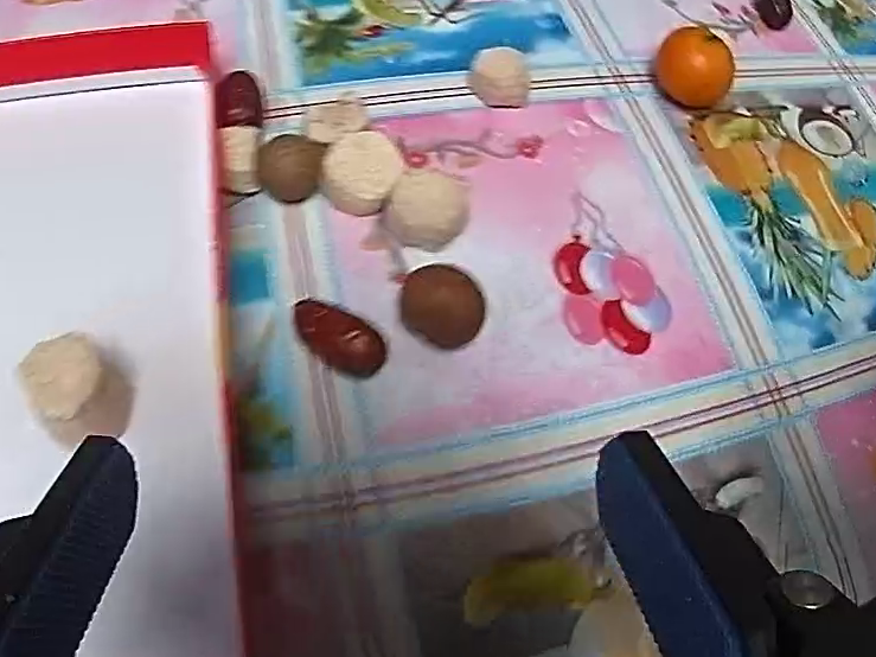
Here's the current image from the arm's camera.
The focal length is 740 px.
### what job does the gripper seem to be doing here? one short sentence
It seems to be moving small items from the table onto the red-edged white surface.

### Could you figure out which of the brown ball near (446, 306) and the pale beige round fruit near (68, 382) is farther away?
The brown ball

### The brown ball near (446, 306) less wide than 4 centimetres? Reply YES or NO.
YES

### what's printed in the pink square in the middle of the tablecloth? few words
balloons and a flowering twig

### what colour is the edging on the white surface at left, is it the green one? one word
Red

